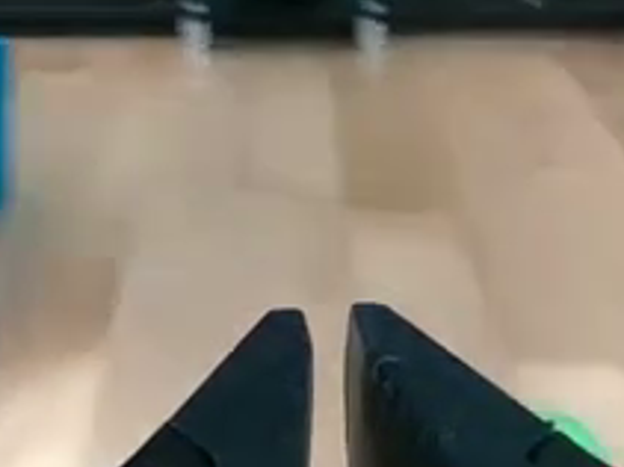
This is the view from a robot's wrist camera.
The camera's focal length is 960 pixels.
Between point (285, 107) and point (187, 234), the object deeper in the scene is point (285, 107).
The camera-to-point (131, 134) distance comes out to 474 mm.
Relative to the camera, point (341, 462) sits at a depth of 299 mm.
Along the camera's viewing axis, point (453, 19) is 587 mm out.
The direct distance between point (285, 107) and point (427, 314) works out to 182 mm.
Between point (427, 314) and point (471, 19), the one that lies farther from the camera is point (471, 19).
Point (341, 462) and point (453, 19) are 360 mm apart.
